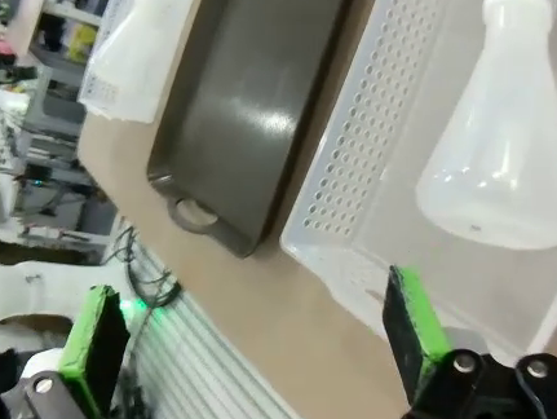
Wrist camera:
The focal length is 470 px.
1. Which object, the point at <381, 417> or the point at <321, 129>, has more distance to the camera?
the point at <321, 129>
2. farther from camera: the point at <5, 104> or the point at <71, 198>?
the point at <71, 198>
3. Which is at less depth: the point at <370, 379> or the point at <220, 159>?
the point at <370, 379>
4. distance from camera to the point at <340, 256> (cm)? Round it. Don't use digits.
thirty-eight centimetres
5. Between the point at <381, 417> and the point at <220, 159>, how far is it (cm)? Round it. Don't use digits.
thirty-six centimetres
